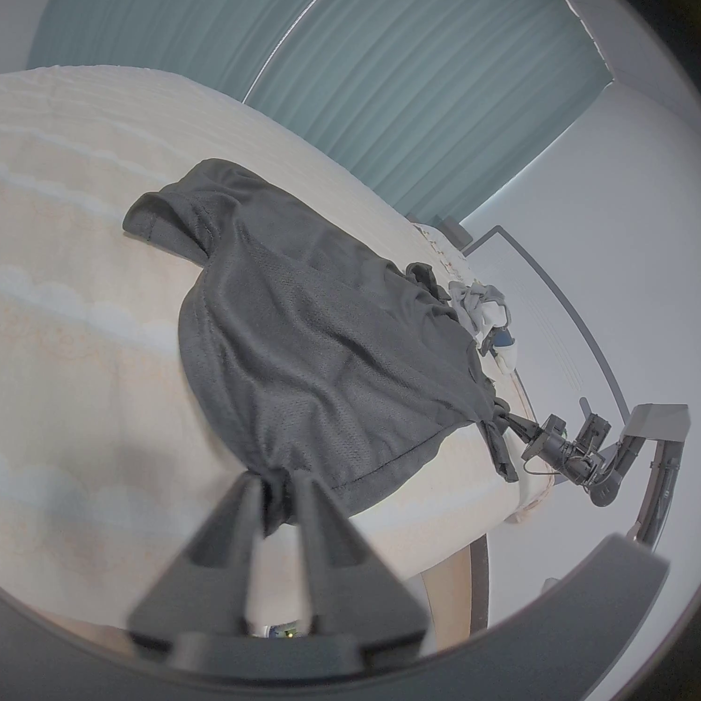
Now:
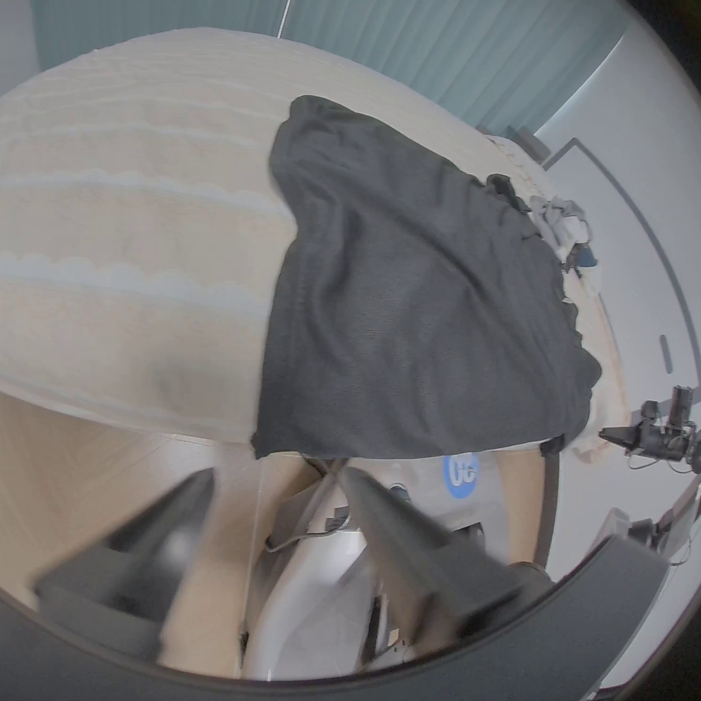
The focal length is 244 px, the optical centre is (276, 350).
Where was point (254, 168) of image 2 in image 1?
[88, 245]
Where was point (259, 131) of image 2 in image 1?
[131, 192]
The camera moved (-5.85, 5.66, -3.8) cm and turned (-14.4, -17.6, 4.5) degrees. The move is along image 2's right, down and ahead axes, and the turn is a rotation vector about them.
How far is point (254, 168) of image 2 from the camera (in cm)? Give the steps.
Same point in image 1: (88, 245)
Lens distortion: too large to triangulate
Depth by eye ≈ 15.7 cm
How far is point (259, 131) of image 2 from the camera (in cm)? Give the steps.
Same point in image 1: (131, 192)
Lens distortion: too large to triangulate
Depth by eye ≈ 17.8 cm
